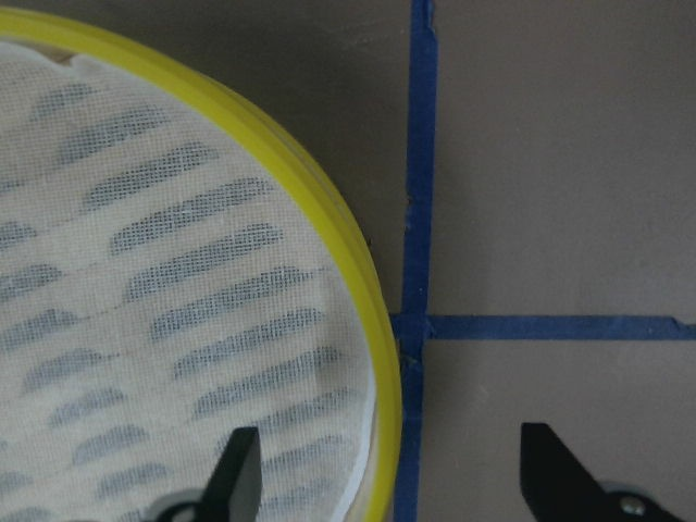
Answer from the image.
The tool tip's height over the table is 4.3 centimeters.
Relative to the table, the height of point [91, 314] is 2.5 centimeters.
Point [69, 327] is 2.5 centimeters above the table.
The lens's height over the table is 18.6 centimeters.
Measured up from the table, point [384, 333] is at 5.6 centimeters.
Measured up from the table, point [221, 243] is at 2.8 centimeters.
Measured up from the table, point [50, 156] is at 2.8 centimeters.
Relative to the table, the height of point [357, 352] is 3.2 centimeters.
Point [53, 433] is 2.6 centimeters above the table.
